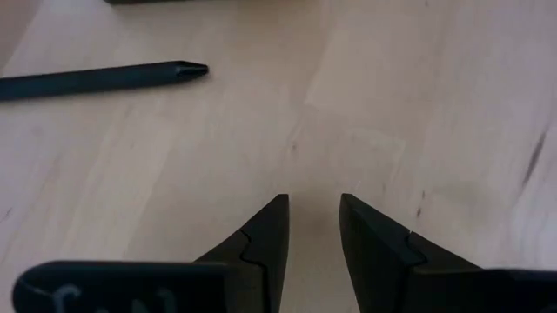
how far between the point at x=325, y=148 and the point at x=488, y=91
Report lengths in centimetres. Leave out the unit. 7.6
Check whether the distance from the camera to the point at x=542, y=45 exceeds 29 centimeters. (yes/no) no
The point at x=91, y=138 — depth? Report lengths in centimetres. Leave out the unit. 12.5
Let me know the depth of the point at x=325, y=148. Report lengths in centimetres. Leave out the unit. 12.1
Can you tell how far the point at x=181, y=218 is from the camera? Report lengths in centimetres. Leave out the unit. 11.7
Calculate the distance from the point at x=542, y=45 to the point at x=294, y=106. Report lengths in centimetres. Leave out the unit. 11.4
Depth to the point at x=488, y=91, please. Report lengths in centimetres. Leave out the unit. 12.3
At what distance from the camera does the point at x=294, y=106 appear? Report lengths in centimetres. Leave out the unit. 12.4
